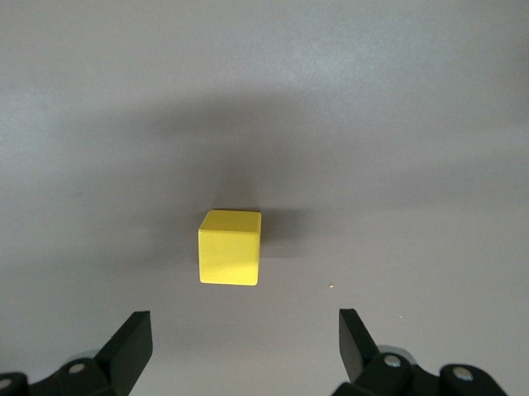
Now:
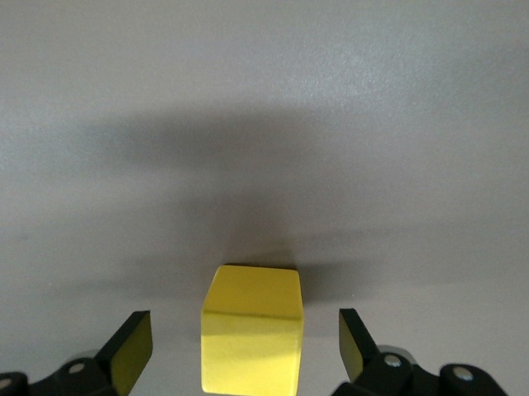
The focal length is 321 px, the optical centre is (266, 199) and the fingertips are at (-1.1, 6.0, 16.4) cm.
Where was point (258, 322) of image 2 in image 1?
[232, 236]
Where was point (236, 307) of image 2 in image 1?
[219, 229]
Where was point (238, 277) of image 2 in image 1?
[221, 216]
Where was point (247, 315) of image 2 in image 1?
[226, 232]
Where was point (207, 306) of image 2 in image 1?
[202, 227]
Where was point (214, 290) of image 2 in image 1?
[206, 222]
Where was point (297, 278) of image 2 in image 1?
[260, 216]
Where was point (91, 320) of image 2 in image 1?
[128, 247]
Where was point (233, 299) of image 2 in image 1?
[218, 225]
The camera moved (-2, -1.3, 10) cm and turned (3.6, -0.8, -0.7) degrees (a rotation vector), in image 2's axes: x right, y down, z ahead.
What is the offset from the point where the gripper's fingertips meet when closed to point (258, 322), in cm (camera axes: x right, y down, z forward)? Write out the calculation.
Same point in image 1: (232, 236)
Lens distortion: small
With the camera's turn undone = (232, 236) rotated by (-3.6, 0.8, 0.7) degrees = (236, 256)
Disparity in y = 256 - 322 = -66 px
Pixels from centre = 256 - 199 = 57 px
Depth = (focal length * move down - pixels from centre * move ahead) / disparity = (321 * (-1.3) - 57 * 10) / (-66) = (-417.3 - 570) / (-66) = -987.3 / (-66) = 15.0 cm
Right of the camera = (x - centre x) * depth / focal length = (258 - 266) * 15.0 / 321 = -0.4 cm
Down from the camera = (y - centre y) * depth / focal length = (322 - 199) * 15.0 / 321 = 5.7 cm
From the fingertips = (right, down, depth) - fingertips = (-0.4, 5.7, 15.0) - (-1.1, 6.0, 16.4) = (0.7, -0.3, -1.4) cm
Between the fingers? yes
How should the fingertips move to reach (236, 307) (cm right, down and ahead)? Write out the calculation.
Same point in image 1: (219, 229)
Lens distortion: small
With the camera's turn undone = (219, 229) rotated by (-3.6, 0.8, 0.7) degrees = (223, 249)
Disparity in y = 249 - 307 = -58 px
Pixels from centre = 249 - 199 = 50 px
Depth = (focal length * move down - pixels from centre * move ahead) / disparity = (321 * (-1.3) - 50 * 10) / (-58) = (-417.3 - 500) / (-58) = -917.3 / (-58) = 15.8 cm
Right of the camera = (x - centre x) * depth / focal length = (236 - 266) * 15.8 / 321 = -1.5 cm
Down from the camera = (y - centre y) * depth / focal length = (307 - 199) * 15.8 / 321 = 5.3 cm
From the fingertips = (right, down, depth) - fingertips = (-1.5, 5.3, 15.8) - (-1.1, 6.0, 16.4) = (-0.4, -0.7, -0.6) cm
Between the fingers? yes
